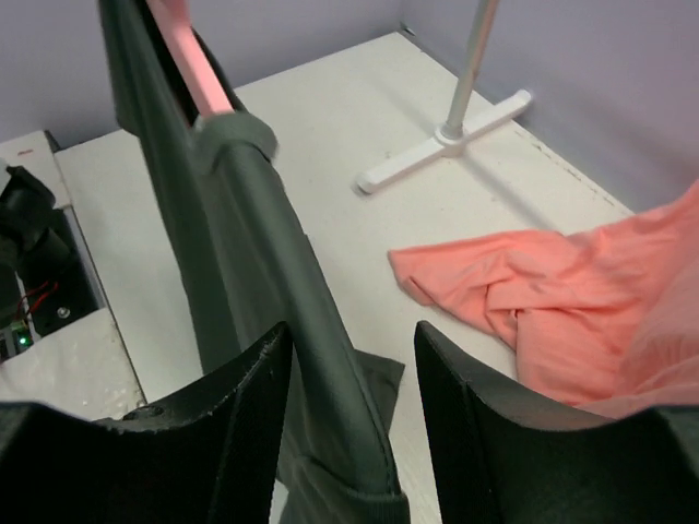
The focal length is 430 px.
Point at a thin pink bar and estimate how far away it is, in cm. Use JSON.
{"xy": [188, 46], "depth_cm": 15.5}
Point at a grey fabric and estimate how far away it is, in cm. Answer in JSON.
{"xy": [246, 259], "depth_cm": 15.3}
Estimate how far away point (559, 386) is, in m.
0.465
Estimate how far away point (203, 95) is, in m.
0.150
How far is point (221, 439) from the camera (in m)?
0.074
